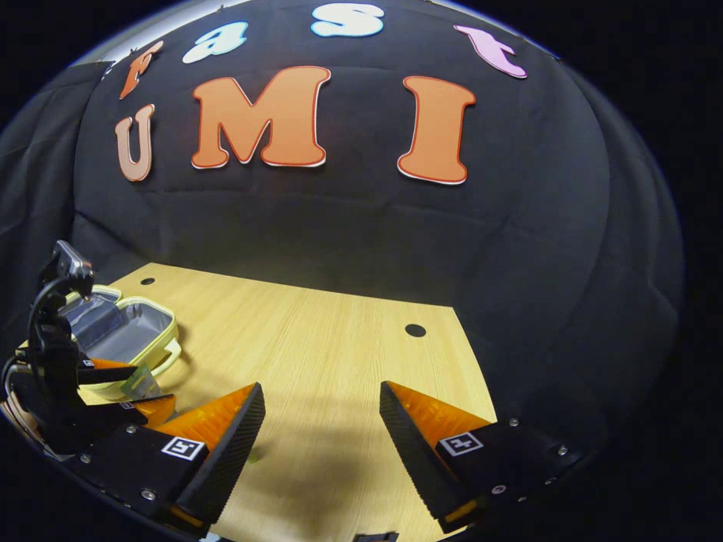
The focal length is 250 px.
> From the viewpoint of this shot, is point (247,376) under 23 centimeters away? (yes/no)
no
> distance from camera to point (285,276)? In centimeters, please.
about 66.8 centimeters
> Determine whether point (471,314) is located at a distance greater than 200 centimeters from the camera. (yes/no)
no
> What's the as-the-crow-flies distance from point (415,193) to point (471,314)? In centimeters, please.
about 42.4 centimeters
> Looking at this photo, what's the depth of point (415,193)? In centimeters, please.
about 52.1 centimeters
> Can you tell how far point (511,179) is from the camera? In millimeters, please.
about 474 millimeters
